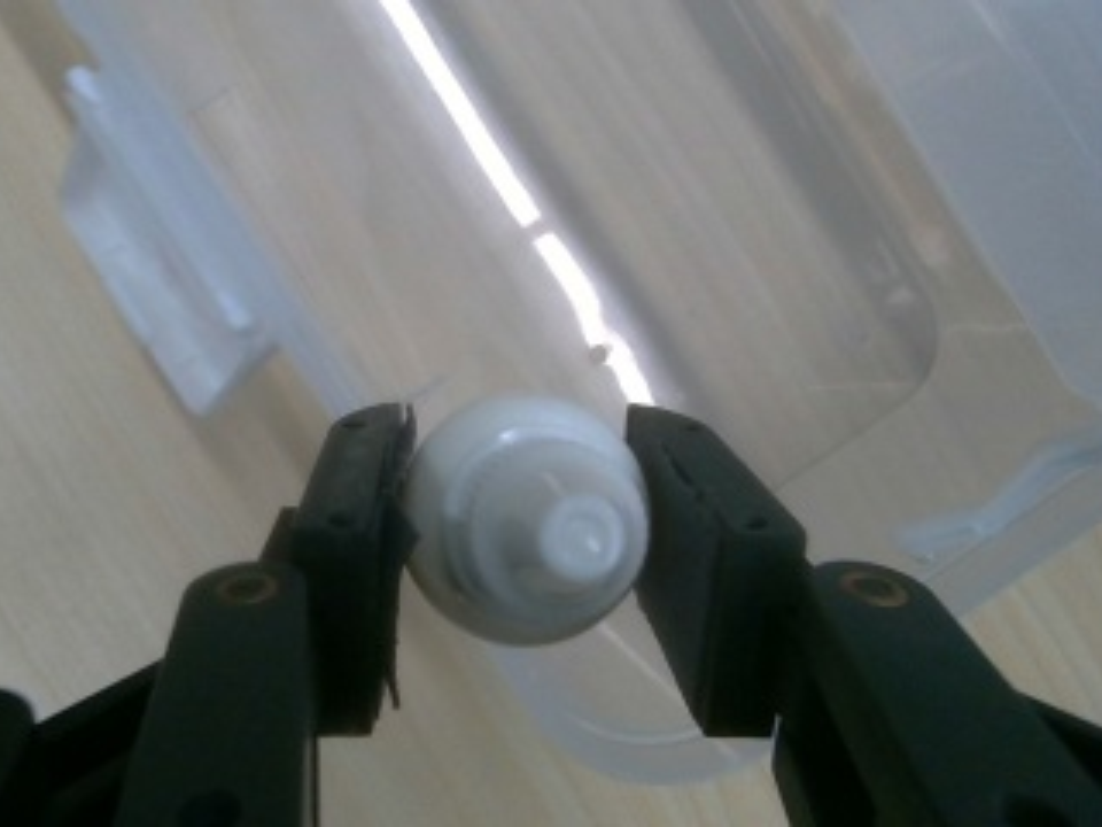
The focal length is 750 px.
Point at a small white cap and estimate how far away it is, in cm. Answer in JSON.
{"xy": [521, 497], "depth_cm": 7.8}
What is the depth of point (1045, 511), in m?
0.261
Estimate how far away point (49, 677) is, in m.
0.247
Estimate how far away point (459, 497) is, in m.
0.082
